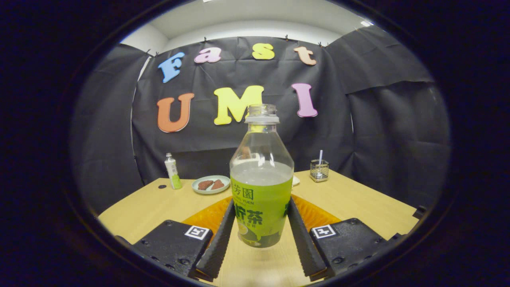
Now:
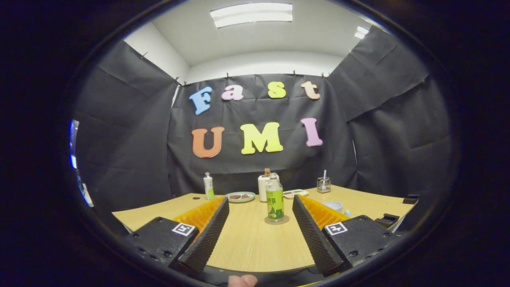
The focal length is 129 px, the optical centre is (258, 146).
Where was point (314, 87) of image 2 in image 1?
[309, 52]
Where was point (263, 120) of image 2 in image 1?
[243, 83]
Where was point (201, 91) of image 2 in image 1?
[172, 58]
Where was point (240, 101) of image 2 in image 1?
[216, 63]
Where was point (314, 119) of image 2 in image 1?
[308, 86]
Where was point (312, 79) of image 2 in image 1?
[307, 45]
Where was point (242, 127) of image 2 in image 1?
[216, 92]
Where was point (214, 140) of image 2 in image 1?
[182, 109]
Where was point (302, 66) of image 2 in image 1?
[296, 34]
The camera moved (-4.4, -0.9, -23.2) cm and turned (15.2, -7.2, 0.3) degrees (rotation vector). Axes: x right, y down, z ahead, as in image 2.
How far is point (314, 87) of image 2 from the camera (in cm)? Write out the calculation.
Same point in image 1: (309, 52)
Lens distortion: too large to triangulate
Estimated depth ≈ 117.9 cm
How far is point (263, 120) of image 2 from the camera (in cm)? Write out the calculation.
Same point in image 1: (243, 83)
Lens distortion: too large to triangulate
Estimated depth ≈ 112.0 cm
